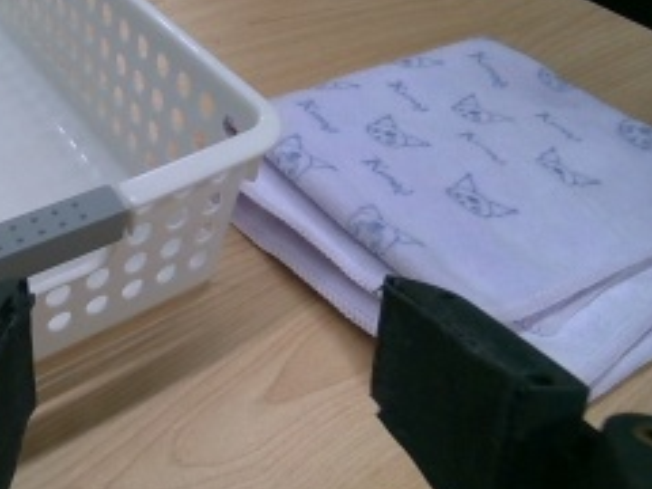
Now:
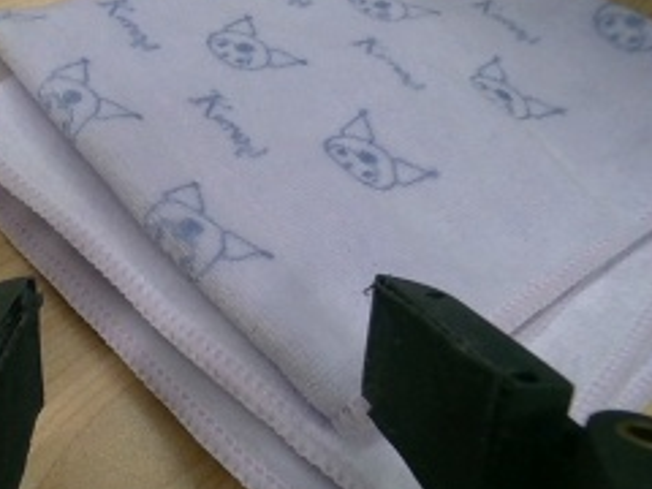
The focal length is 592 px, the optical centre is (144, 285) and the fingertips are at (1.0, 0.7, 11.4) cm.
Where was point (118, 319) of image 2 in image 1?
[326, 279]
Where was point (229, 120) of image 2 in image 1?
[387, 174]
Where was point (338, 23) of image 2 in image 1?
[447, 122]
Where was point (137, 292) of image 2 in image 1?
[342, 261]
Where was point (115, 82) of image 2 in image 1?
[317, 149]
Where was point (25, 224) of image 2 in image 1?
[261, 227]
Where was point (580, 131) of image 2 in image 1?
[610, 194]
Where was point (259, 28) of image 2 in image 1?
[397, 123]
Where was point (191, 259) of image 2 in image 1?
[379, 242]
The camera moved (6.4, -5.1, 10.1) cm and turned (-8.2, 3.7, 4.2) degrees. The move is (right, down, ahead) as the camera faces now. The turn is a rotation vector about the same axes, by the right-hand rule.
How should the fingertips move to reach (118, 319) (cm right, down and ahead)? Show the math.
Same point in image 1: (326, 279)
Lens distortion: small
Corrected for the turn = (326, 279) rotated by (8.2, -3.7, -4.2) degrees = (283, 183)
Parallax in x = 283 - 118 = 165 px
Pixels from centre = 283 - 144 = 139 px
Depth = (focal length · move right - pixels from centre · move ahead) / parallax = (592 · 6.4 - 139 · 10.1) / 165 = (3788.8 - 1403.9) / 165 = 2384.9 / 165 = 14.5 cm
Right of the camera = (x - centre x) · depth / focal length = (118 - 144) · 14.5 / 592 = -0.6 cm
Down from the camera = (y - centre y) · depth / focal length = (319 - 285) · 14.5 / 592 = 0.8 cm
Offset = (right, down, depth) - fingertips = (-0.6, 0.8, 14.5) - (1.0, 0.7, 11.4) = (-1.6, 0.1, 3.1) cm
If I closed now, would that point be between the fingertips? no
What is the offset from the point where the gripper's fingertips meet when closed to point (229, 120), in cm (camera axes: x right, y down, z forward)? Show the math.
Same point in image 1: (387, 174)
Lens distortion: small
Corrected for the turn = (387, 174) rotated by (8.2, -3.7, -4.2) degrees = (340, 70)
Parallax in x = 340 - 229 = 111 px
Pixels from centre = 340 - 144 = 196 px
Depth = (focal length · move right - pixels from centre · move ahead) / parallax = (592 · 6.4 - 196 · 10.1) / 111 = (3788.8 - 1979.6) / 111 = 1809.2 / 111 = 16.3 cm
Right of the camera = (x - centre x) · depth / focal length = (229 - 144) · 16.3 / 592 = 2.3 cm
Down from the camera = (y - centre y) · depth / focal length = (120 - 285) · 16.3 / 592 = -4.5 cm
Offset = (right, down, depth) - fingertips = (2.3, -4.5, 16.3) - (1.0, 0.7, 11.4) = (1.3, -5.2, 4.9) cm
If I closed now, would that point be between the fingertips? no
